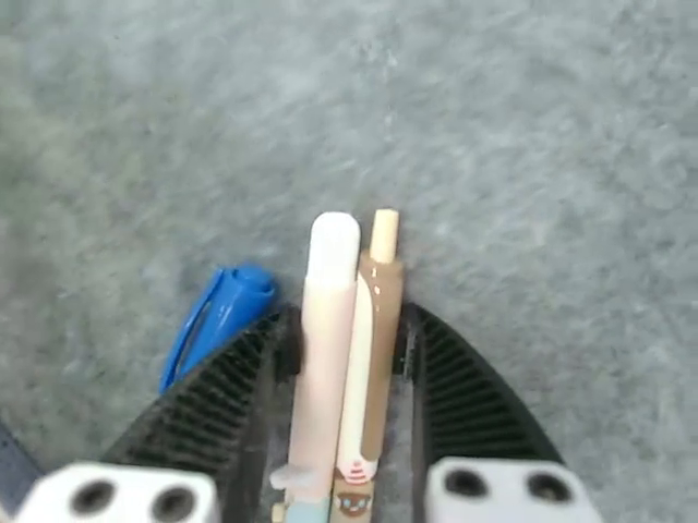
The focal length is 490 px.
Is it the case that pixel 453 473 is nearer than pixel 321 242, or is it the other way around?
pixel 453 473

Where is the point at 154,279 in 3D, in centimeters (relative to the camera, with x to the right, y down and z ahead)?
(-4.3, 0.6, 11.3)

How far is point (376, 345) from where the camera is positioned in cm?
11.1

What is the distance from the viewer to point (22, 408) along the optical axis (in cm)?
12.4

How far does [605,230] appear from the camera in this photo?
0.11 m

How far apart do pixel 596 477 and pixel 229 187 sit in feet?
0.37

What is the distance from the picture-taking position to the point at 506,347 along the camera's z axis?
0.374ft

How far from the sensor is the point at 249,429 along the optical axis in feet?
0.30

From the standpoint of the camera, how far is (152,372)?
0.393ft

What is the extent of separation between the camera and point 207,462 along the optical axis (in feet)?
0.27

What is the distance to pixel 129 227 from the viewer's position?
0.11m

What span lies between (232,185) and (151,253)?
0.97 inches

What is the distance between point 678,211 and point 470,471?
7.2cm

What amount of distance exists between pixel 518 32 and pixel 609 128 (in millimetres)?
27

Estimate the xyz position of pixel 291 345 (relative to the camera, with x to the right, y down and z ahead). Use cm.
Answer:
(-1.1, 2.0, 10.9)

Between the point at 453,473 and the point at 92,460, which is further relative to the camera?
the point at 92,460

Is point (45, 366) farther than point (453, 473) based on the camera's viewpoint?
Yes

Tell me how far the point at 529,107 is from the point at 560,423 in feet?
0.24

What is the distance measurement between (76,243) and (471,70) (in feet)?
0.30

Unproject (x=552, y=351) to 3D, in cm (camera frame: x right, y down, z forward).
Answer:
(4.8, 2.2, 11.4)

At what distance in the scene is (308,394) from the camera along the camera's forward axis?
0.12 m
